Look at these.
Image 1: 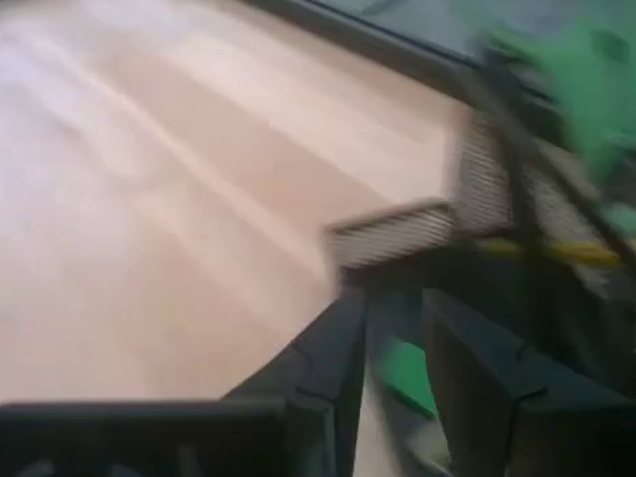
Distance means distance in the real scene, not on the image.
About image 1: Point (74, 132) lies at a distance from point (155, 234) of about 12 cm.
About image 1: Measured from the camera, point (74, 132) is 30 cm away.
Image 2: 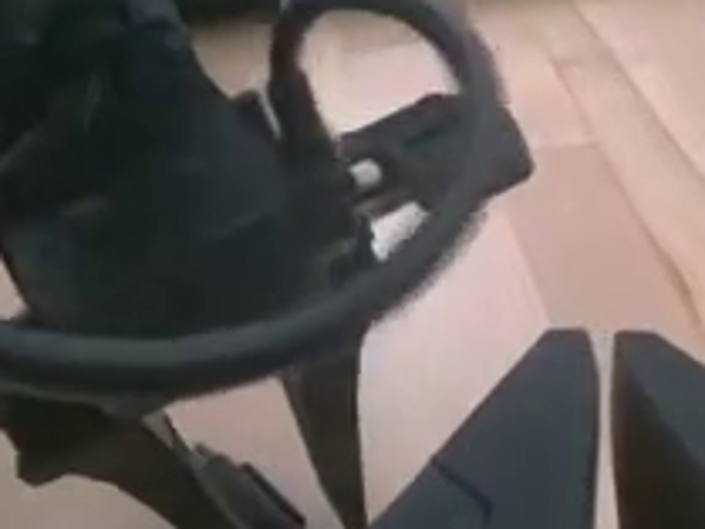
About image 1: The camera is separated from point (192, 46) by 36 cm.
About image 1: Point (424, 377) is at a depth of 16 cm.
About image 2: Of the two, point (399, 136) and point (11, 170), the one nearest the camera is point (11, 170).
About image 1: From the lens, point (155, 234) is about 24 cm away.
